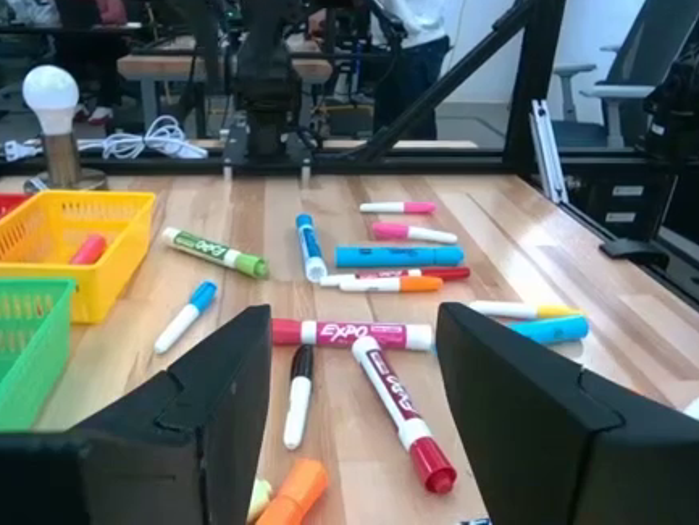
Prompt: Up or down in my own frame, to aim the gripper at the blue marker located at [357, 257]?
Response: In the tool frame, the vertical direction toward the blue marker located at [357, 257] is down.

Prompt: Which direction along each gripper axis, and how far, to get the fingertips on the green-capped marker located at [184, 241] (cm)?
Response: It's 13.4 centimetres left, 11.8 centimetres down and 37.6 centimetres forward.

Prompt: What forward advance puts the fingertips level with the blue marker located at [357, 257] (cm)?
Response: Around 35.7 centimetres forward.

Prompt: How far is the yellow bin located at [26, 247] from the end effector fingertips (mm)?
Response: The gap is 440 millimetres.

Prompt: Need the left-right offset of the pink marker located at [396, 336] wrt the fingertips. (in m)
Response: 0.049 metres right or so.

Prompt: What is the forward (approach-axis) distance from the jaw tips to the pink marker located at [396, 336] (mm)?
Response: About 232 millimetres along the axis.

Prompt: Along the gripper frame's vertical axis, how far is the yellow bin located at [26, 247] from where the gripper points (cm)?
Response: For the arm to point straight at the yellow bin located at [26, 247], its up/down shift in the gripper's own frame is 10.9 centimetres down.

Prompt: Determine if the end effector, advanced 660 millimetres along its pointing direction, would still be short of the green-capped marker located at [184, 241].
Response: no

